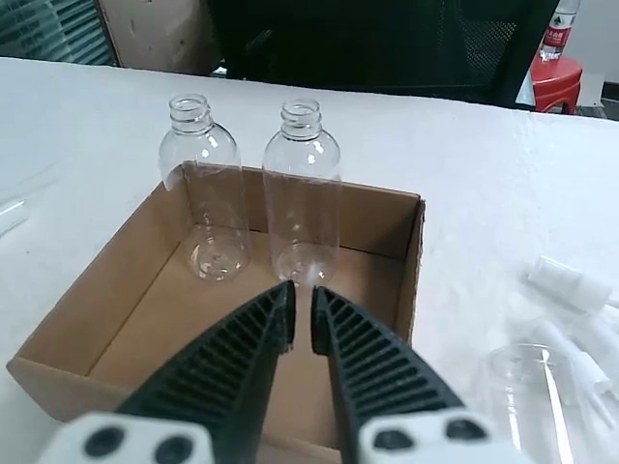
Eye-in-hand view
> What's the straight distance from point (x=531, y=332) over to point (x=269, y=169)?
[1] 0.187 metres [2] 0.304 metres [3] 0.494 metres
1
> Give an estimate of the distance between point (x=199, y=271) and point (x=62, y=38).
[1] 0.605 metres [2] 1.200 metres
2
> Estimate depth: point (x=531, y=332).
[1] 0.461 metres [2] 0.792 metres [3] 1.360 metres [4] 0.268 metres
4
> Which has the larger depth value, point (x=62, y=38) or point (x=64, y=279)?
[1] point (x=62, y=38) [2] point (x=64, y=279)
1
> I'd like the distance from the camera to point (x=199, y=271).
[1] 0.088 metres [2] 0.517 metres [3] 0.286 metres [4] 0.159 metres
3
